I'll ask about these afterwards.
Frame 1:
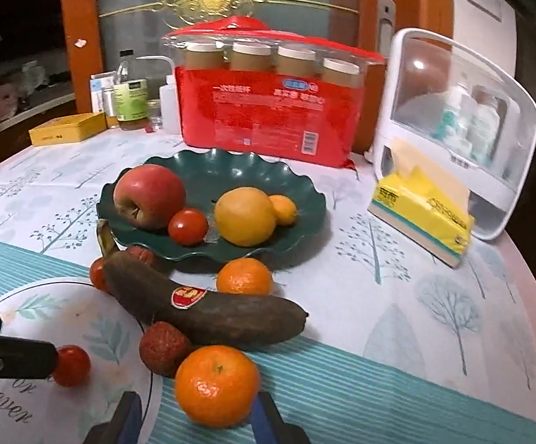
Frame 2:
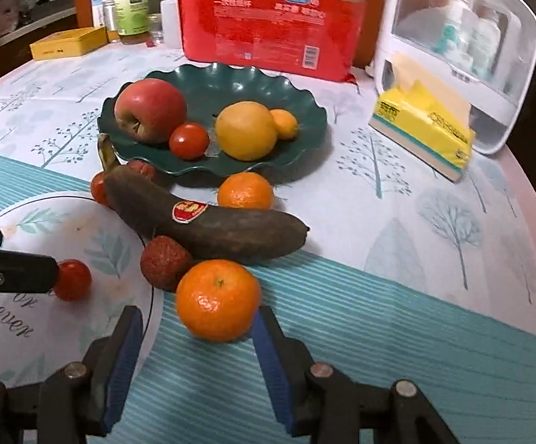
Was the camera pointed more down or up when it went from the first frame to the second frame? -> down
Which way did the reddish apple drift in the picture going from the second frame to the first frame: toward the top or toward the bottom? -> toward the bottom
